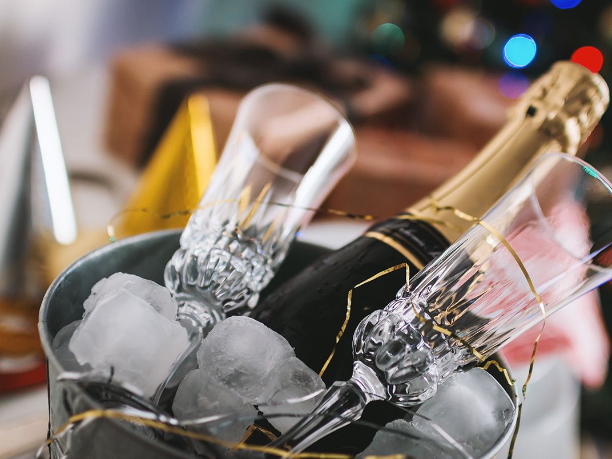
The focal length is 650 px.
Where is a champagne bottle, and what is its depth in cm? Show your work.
Location: (428, 225)
Edges: (289, 340), (598, 76)
Size in the image = sqrt((598 - 289)^2 + (340 - 76)^2) = 406 px
Physical size ≈ 20.6 cm
Distance = focal length * physical size / size in the image = 650 * 20.6 / 406 = 33.0 cm
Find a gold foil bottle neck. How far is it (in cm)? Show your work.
Location: (522, 143)
Edges: (433, 223), (598, 75)
Size in the image = sqrt((598 - 433)^2 + (223 - 75)^2) = 222 px
Physical size ≈ 11.5 cm
Distance = focal length * physical size / size in the image = 650 * 11.5 / 222 = 33.7 cm
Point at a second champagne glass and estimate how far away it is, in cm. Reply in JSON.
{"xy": [483, 290], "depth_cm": 23.2}
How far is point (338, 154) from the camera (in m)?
0.32
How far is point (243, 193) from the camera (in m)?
0.29
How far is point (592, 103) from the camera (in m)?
0.33
